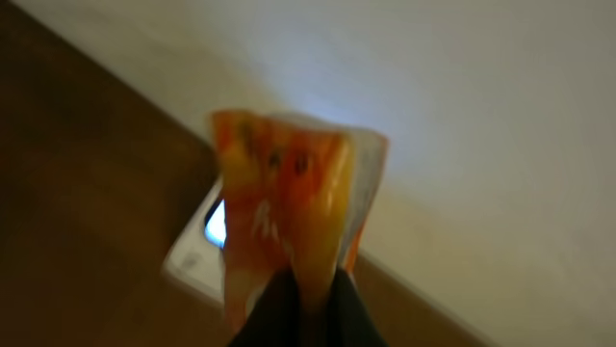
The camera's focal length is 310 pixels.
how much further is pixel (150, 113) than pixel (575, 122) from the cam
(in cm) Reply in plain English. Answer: Pixel (150, 113) is farther by 17 cm.
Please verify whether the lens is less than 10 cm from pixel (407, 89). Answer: no
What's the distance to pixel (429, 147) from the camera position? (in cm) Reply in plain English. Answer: Roughly 26 cm.
